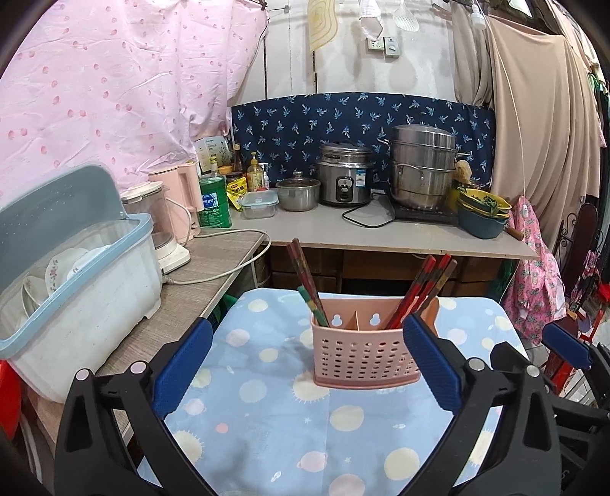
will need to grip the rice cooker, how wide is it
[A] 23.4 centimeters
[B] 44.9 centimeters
A
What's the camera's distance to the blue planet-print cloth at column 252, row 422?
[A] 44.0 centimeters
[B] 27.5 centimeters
B
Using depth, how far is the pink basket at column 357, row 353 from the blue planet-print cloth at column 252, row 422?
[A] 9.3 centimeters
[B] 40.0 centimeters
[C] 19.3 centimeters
C
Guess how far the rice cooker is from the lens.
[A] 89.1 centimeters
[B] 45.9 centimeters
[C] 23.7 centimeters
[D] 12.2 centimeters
A
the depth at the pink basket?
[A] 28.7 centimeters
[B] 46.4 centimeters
A
